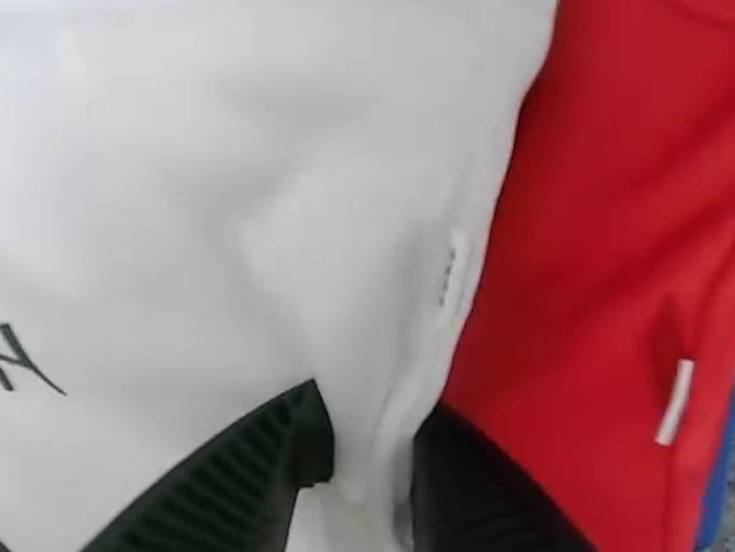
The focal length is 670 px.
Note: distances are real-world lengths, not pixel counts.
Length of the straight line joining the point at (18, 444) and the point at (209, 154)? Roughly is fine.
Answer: My estimate is 76mm.
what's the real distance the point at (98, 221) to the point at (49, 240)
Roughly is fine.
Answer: Just about 11mm.
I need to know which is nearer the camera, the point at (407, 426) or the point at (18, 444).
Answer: It's the point at (407, 426).
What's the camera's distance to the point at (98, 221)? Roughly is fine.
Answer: 141mm from the camera.
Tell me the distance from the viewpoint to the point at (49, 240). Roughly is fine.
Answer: 141mm from the camera.
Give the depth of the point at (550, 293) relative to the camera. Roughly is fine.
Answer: The depth is 138mm.
